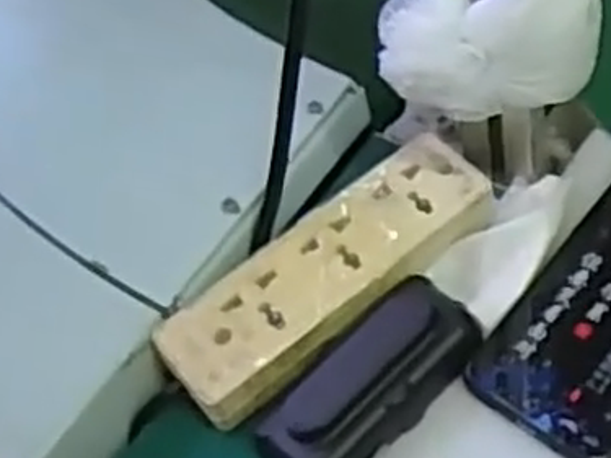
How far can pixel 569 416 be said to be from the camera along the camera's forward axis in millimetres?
476

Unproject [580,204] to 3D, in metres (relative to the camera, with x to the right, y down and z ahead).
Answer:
(0.134, -0.011, 0.534)

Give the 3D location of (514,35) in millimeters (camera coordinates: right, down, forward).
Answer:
(87, -80, 455)

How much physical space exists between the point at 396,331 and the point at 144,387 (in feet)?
0.394

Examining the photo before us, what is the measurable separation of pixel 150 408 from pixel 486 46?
226 millimetres

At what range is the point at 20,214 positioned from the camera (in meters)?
0.578

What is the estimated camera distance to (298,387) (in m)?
0.507

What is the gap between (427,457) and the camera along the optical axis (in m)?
0.483

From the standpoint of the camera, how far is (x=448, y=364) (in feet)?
1.642

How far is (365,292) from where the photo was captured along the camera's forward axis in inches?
20.28

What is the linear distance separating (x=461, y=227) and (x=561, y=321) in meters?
0.071

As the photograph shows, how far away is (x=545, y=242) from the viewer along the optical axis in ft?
1.726

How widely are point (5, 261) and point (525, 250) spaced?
25.1cm

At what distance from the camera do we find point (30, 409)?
0.538 metres

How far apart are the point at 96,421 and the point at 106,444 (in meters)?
0.012

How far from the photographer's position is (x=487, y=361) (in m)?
0.501

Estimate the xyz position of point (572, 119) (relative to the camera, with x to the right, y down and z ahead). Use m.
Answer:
(0.136, -0.055, 0.554)

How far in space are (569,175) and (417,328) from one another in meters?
0.118
